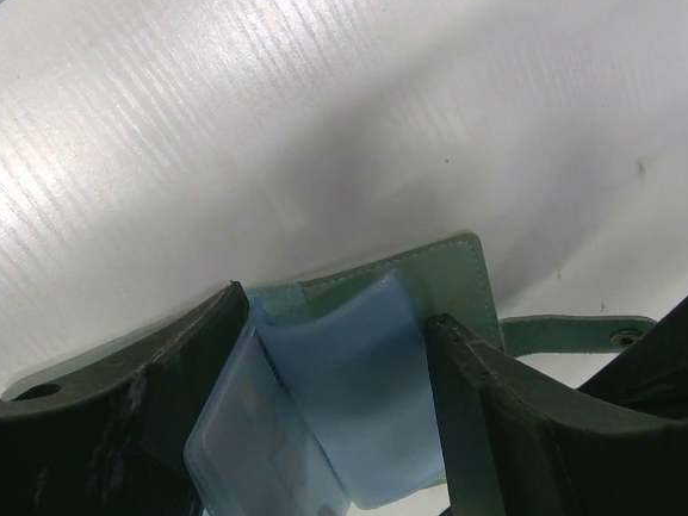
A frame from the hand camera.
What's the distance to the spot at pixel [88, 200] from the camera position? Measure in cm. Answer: 13.9 centimeters or so.
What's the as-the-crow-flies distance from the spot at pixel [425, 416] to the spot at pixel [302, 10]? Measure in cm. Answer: Around 13.9 centimeters.
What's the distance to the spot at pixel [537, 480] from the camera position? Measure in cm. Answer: I'd estimate 6.1 centimeters.
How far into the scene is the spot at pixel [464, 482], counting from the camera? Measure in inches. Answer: 4.0 inches.
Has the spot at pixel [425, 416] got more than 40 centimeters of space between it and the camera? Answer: no
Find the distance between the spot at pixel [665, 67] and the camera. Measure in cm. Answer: Around 20.2 centimeters.
